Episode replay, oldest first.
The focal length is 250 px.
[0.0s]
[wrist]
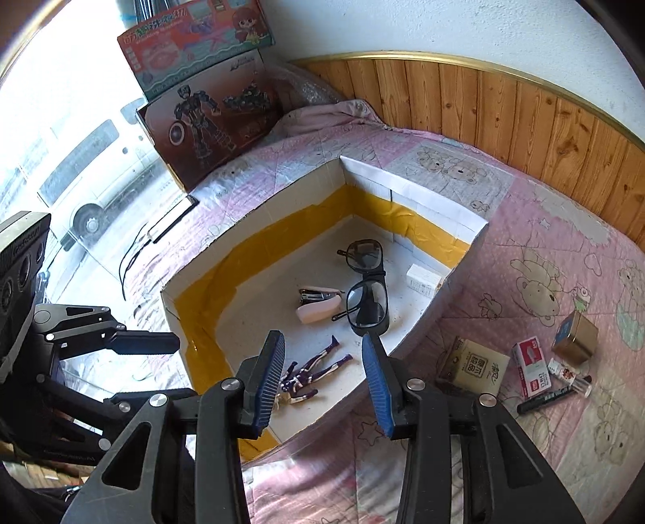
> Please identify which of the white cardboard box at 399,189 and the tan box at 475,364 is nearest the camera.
The tan box is nearer.
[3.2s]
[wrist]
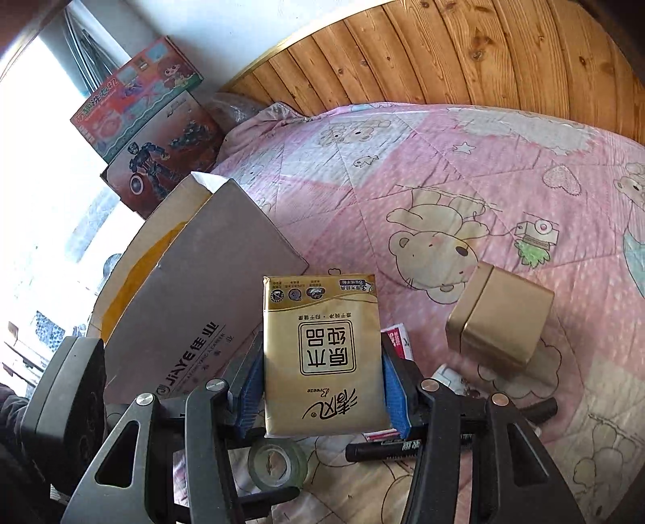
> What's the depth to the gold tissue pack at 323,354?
0.098 meters, roughly.
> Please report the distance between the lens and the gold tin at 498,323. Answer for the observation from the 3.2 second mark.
Approximately 0.099 meters.
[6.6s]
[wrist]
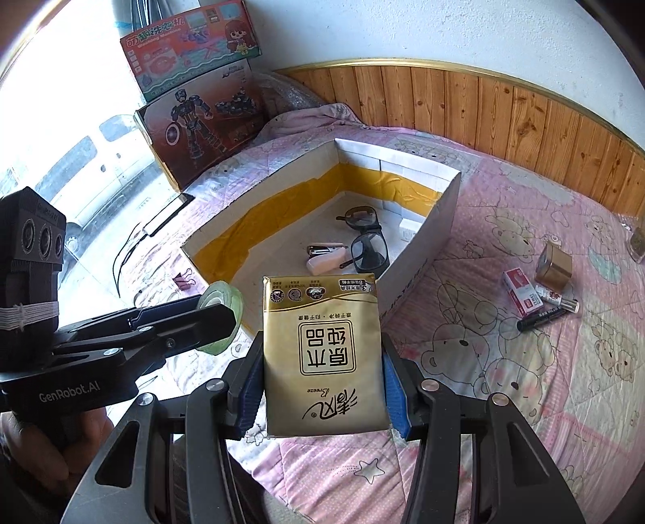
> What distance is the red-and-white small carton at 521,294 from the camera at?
Somewhere near 0.252 meters.
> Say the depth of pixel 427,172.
Maybe 0.302 meters.
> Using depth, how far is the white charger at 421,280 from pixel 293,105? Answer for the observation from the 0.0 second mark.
About 0.745 meters apart.
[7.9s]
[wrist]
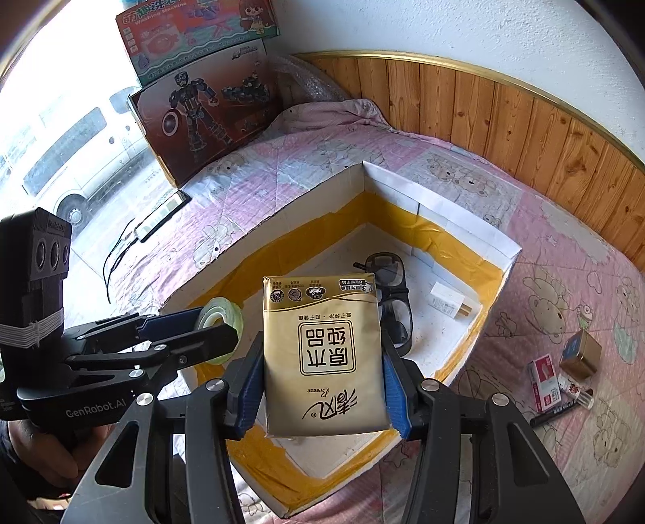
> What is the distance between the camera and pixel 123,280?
0.438 meters.
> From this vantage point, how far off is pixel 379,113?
0.582 meters, roughly.
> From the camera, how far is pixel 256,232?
Maybe 0.254 meters.
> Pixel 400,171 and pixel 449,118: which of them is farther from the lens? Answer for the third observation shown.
Pixel 449,118.
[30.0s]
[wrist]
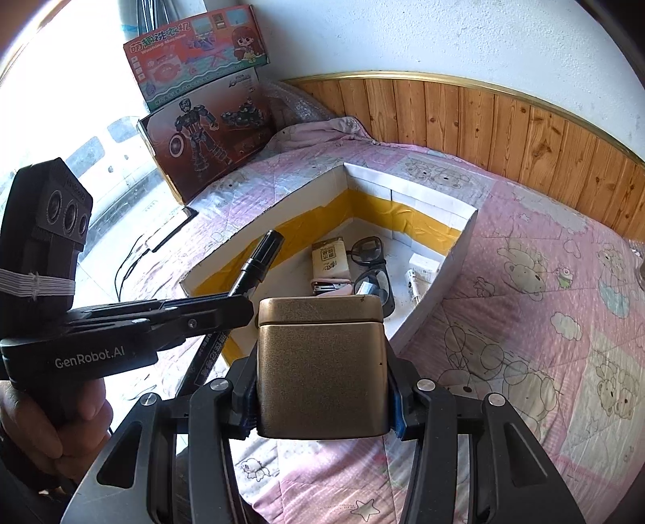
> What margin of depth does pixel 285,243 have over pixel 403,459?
Around 0.169 meters, I think.
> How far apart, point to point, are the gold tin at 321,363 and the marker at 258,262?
About 0.092 meters apart.
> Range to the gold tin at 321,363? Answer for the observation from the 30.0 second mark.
About 0.078 meters.
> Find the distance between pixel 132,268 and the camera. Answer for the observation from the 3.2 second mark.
I'd estimate 0.319 meters.
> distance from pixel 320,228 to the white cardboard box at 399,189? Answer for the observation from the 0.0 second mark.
Just about 0.147 meters.
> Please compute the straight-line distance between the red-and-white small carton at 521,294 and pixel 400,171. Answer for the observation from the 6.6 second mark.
Approximately 0.250 meters.
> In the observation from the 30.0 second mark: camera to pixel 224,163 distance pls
I'd estimate 0.741 meters.
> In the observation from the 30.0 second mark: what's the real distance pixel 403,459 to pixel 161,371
0.382 meters or so.
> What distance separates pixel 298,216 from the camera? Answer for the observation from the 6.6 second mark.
Depth: 0.411 meters.
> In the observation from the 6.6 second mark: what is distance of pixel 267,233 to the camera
Estimated at 0.383 meters.
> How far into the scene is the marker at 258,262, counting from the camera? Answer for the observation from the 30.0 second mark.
Around 0.152 meters.
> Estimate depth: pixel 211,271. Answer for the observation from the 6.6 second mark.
It's about 0.335 meters away.
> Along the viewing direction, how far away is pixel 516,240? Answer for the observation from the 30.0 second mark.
Roughly 0.350 meters.
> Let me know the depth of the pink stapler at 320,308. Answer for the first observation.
Close to 0.308 meters.
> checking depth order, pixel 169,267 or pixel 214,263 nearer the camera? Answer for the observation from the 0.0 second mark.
Closer: pixel 214,263
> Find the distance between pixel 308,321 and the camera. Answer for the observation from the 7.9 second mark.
Its depth is about 0.104 meters.
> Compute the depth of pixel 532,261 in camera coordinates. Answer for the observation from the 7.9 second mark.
Depth: 0.302 meters.
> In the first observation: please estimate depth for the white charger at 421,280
Its depth is about 0.288 meters.
